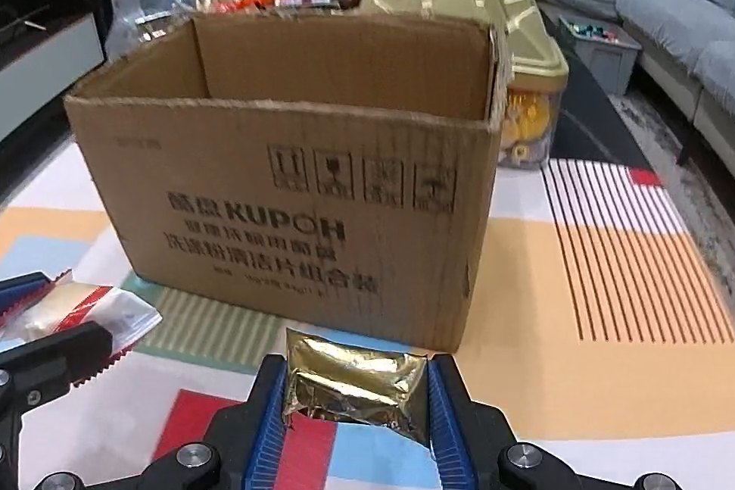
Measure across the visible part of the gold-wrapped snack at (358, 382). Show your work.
True span ≈ 1.9 cm
Edges: (351, 422), (365, 348)
Span in pixels = sqrt((365 - 351)^2 + (422 - 348)^2) = 75 px
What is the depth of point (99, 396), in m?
0.25
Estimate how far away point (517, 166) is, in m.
0.41
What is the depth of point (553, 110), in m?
0.37
